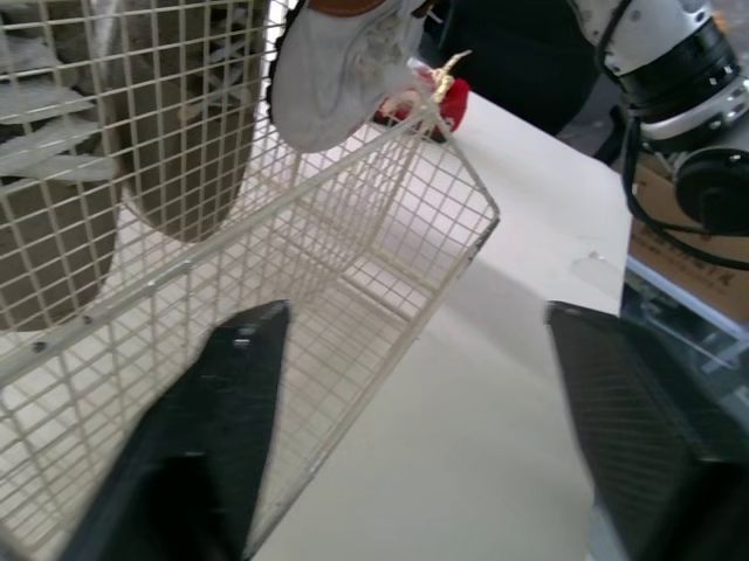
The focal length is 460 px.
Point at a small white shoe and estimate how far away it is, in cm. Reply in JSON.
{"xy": [344, 49], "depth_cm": 20.1}
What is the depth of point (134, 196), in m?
0.232
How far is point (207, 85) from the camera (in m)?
0.216
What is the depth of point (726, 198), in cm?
29.1
